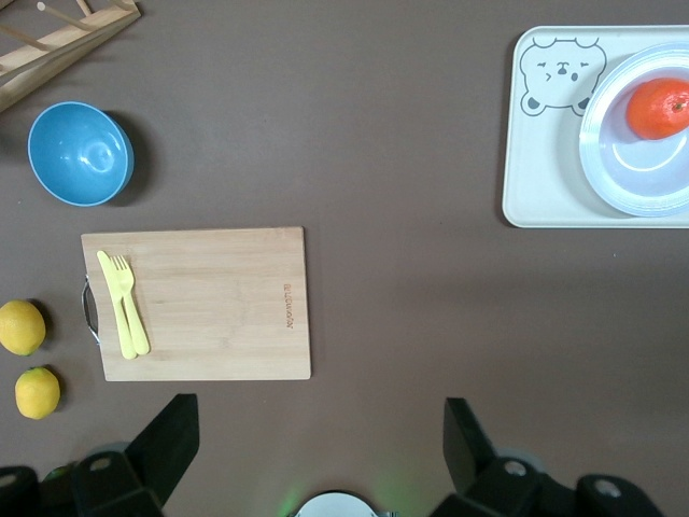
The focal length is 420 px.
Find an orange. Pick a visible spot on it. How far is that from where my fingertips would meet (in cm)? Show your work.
Where the fingertips would meet: pixel (321, 420), depth ≈ 16.4 cm
Orange: pixel (659, 105), depth ≈ 52.0 cm
Ahead = object depth - fingertip depth = 52.0 - 16.4 = 35.6 cm
Right of the fingertips ≈ 40.2 cm
Down from the fingertips ≈ -26.1 cm
Total distance = √(ahead² + right² + down²) = √(35.6² + 40.2² + (-26.1)²) = 59.7 cm
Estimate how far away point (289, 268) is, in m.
0.615
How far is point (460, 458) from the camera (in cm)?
12.7
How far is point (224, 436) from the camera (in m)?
0.690
